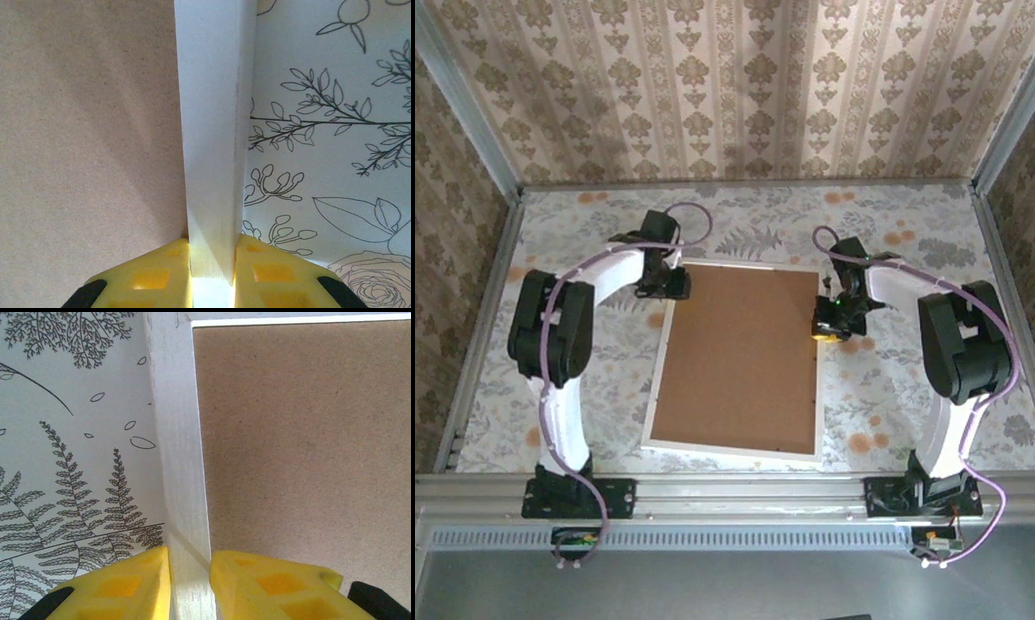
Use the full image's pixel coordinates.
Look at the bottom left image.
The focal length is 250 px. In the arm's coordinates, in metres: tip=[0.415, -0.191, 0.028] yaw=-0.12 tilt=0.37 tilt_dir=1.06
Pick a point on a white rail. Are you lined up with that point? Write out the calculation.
White rail: at (180, 472)
Where the gripper would land: (212, 557)
Offset right in the picture ~ -0.011 m
Offset up in the picture ~ 0.033 m
Picture right, in the arm's axes = (cos(yaw), sin(yaw)) = (cos(-0.12), sin(-0.12)) = (0.993, -0.120)
Picture up, in the arm's axes = (-sin(yaw), cos(yaw)) = (0.120, 0.993)
Move = offset right * picture right + offset up * picture up = -0.011 * (0.993, -0.120) + 0.033 * (0.120, 0.993) = (-0.007, 0.034) m
Target = tip + move = (0.415, -0.191) + (-0.007, 0.034) = (0.408, -0.157) m
Distance to move = sqrt((-0.007)**2 + 0.034**2) = 0.035 m
Lined up (within 0.02 m)? 0.035 >= 0.02, so no
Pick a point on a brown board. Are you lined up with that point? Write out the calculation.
Brown board: at (301, 439)
Where the gripper would land: (212, 557)
Offset right in the picture ~ 0.037 m
Offset up in the picture ~ 0.044 m
Picture right, in the arm's axes = (cos(yaw), sin(yaw)) = (cos(-0.12), sin(-0.12)) = (0.993, -0.120)
Picture up, in the arm's axes = (-sin(yaw), cos(yaw)) = (0.120, 0.993)
Move = offset right * picture right + offset up * picture up = 0.037 * (0.993, -0.120) + 0.044 * (0.120, 0.993) = (0.042, 0.039) m
Target = tip + move = (0.415, -0.191) + (0.042, 0.039) = (0.457, -0.152) m
Distance to move = sqrt(0.042**2 + 0.039**2) = 0.057 m
Lined up (within 0.02 m)? 0.057 >= 0.02, so no
